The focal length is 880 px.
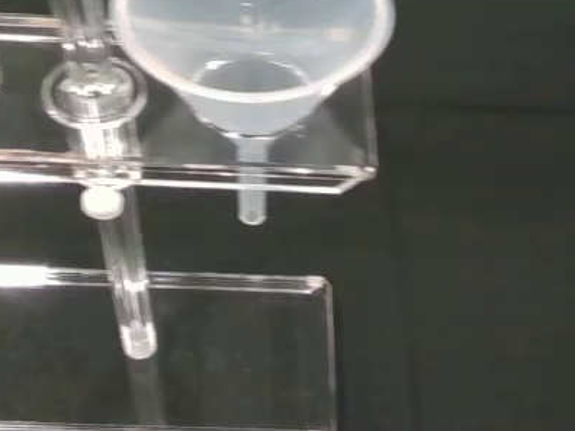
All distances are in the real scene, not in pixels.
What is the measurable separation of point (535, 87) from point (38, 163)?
1.329 ft

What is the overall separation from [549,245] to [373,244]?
0.335 feet

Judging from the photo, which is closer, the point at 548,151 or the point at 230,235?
the point at 230,235

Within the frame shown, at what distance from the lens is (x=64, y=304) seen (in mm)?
474

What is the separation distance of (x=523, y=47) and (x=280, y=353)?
1.018 ft

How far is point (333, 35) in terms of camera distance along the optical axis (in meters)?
0.310

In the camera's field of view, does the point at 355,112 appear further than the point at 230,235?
No

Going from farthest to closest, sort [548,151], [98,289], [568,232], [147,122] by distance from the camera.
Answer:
[548,151]
[568,232]
[98,289]
[147,122]

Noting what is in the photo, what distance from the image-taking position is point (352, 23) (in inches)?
11.85

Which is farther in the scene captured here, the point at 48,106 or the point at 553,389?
the point at 553,389

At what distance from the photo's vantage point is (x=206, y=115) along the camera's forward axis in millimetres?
291

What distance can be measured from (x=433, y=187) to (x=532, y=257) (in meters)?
0.073

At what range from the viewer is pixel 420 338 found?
1.553 ft

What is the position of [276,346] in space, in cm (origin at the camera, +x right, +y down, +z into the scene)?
(-0.6, 6.9, 46.4)

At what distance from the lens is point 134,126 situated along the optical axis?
0.306 m

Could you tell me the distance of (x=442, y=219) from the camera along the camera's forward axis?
20.76 inches

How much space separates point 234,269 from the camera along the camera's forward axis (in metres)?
0.497

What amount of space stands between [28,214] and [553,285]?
302 mm

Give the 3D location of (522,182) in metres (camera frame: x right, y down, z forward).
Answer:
(0.145, -0.021, 0.550)

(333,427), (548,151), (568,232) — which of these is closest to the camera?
(333,427)

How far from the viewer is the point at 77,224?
51.2 cm

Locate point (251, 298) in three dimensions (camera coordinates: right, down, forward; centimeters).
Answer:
(-1.9, 4.5, 48.3)

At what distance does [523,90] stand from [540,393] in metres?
0.233
